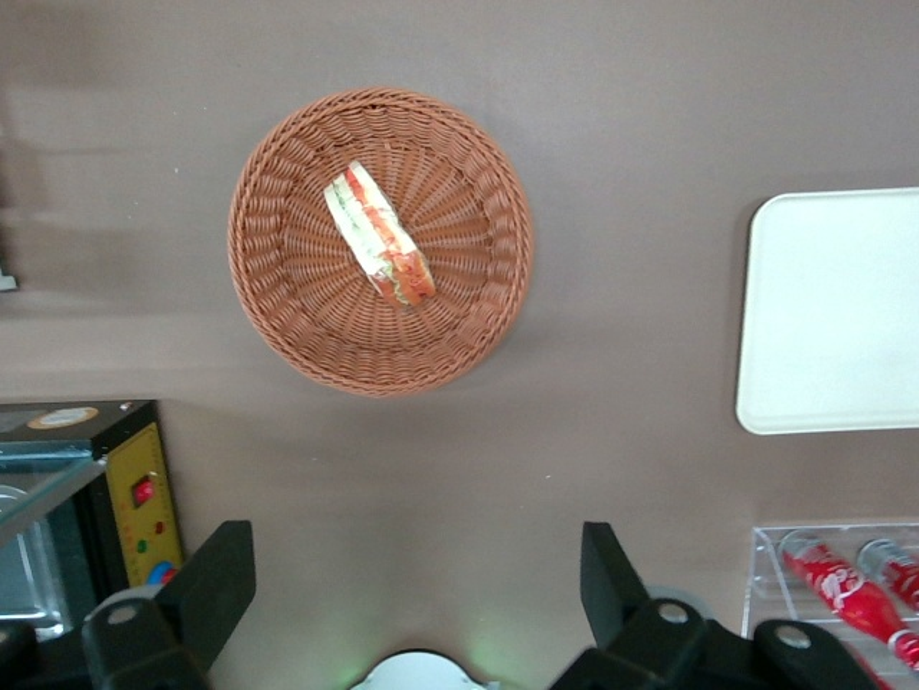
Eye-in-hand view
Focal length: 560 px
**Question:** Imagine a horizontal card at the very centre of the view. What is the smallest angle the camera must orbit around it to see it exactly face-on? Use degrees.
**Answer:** about 13 deg

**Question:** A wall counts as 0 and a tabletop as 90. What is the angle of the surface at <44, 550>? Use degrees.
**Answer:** about 88 deg

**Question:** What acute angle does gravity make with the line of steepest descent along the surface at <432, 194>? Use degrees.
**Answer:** about 86 deg

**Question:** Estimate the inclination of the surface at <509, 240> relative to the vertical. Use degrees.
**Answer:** about 33 deg

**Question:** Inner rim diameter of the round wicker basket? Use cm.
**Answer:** about 27.6 centimeters

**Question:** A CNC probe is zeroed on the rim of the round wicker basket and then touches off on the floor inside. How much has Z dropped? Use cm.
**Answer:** about 5.3 centimeters

